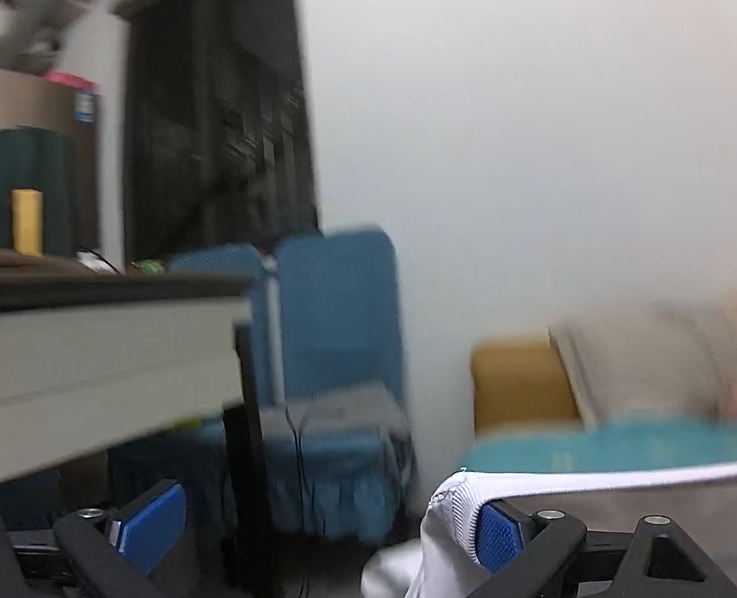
* **camera range to the spot at [210, 180]:** 5.7 feet
* **extra depth of the spot at [657, 380] over the white desk at [6, 366]:** 1.8 feet
* **lens-to-spot at [538, 113] distance:** 4.1 feet
* **nearer item, the spot at [162, 79] vs the spot at [339, 71]:** the spot at [339, 71]
* **range the spot at [657, 380] to the spot at [652, 278]:** 1.1 feet
* **Euclidean distance the spot at [339, 71] to the spot at [538, 113]:** 2.0 feet
* **depth to the spot at [652, 278]:** 3.8 feet
